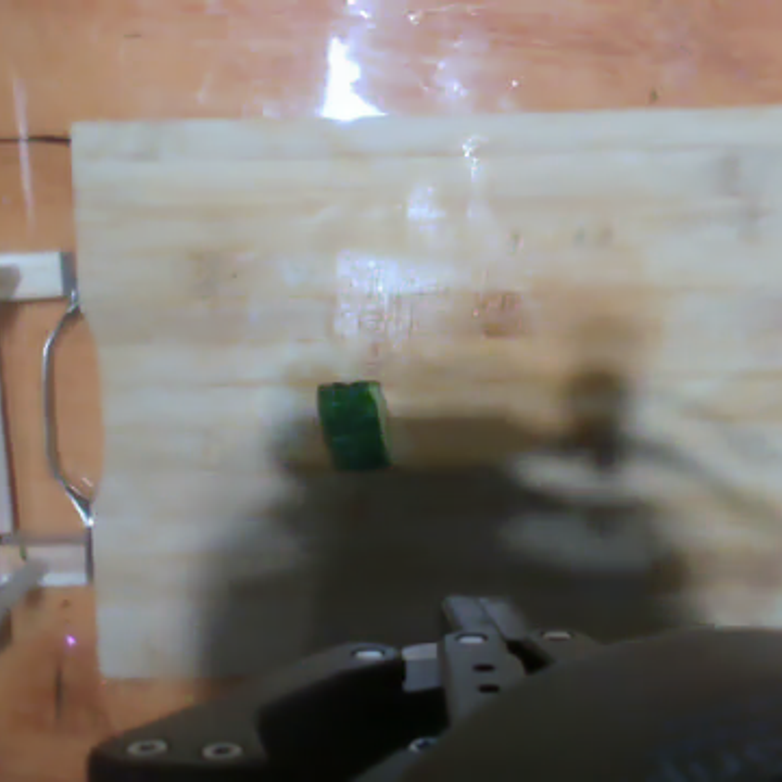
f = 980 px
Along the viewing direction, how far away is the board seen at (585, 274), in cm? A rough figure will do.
41 cm or so.
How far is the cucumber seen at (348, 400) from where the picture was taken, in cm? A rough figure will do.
39 cm.
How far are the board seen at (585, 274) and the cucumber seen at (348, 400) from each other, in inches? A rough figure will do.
It comes to 4 in.
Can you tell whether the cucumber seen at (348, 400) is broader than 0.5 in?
Yes
